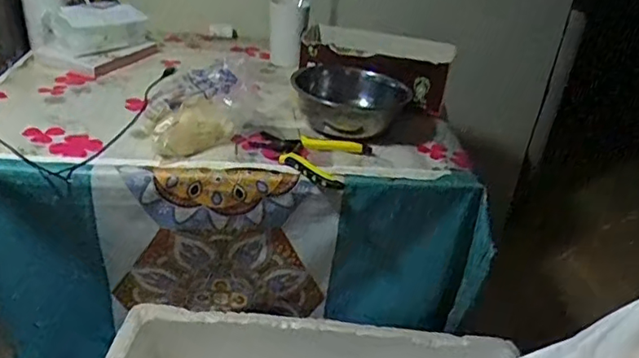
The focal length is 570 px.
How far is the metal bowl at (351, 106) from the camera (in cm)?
88.8
